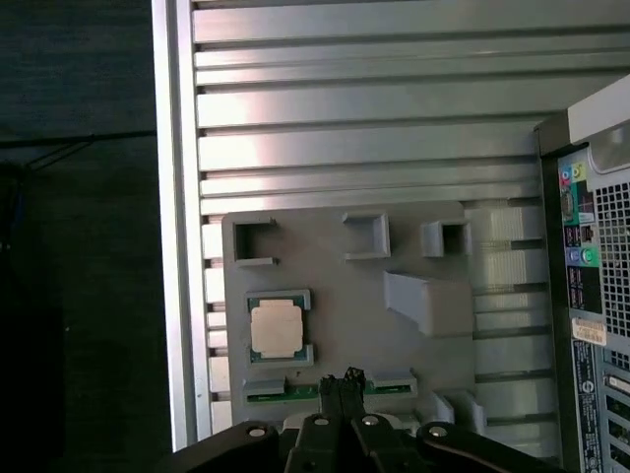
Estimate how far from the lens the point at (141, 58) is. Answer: 1211 mm
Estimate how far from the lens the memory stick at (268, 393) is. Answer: 322 mm
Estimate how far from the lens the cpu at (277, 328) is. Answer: 330 mm
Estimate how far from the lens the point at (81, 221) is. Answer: 1186 mm
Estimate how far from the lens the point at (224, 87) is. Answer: 361 mm
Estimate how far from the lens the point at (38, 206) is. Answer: 1186 mm
